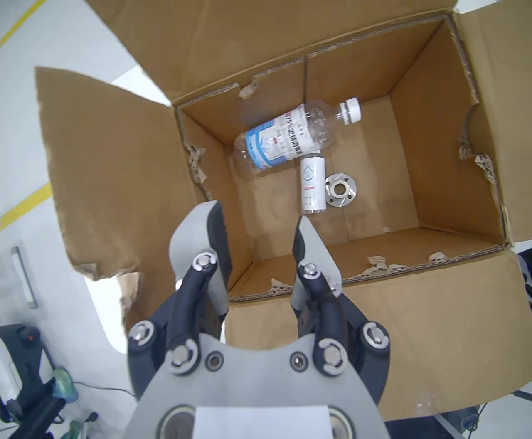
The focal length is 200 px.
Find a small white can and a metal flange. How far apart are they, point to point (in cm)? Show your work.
Small white can: pixel (313, 183), depth ≈ 29.6 cm
Metal flange: pixel (341, 190), depth ≈ 32.1 cm
Gap in the image plane ≈ 5.3 cm
Depth gap = 32.1 - 29.6 = 2.5 cm
Straight-line distance = sqrt(gap in the image plane^2 + depth gap^2) = sqrt(5.3^2 + 2.5^2) = 5.9 cm
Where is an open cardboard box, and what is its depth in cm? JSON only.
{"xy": [436, 145], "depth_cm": 23.1}
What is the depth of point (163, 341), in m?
0.07
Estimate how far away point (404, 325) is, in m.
0.19
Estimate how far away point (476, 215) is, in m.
0.19
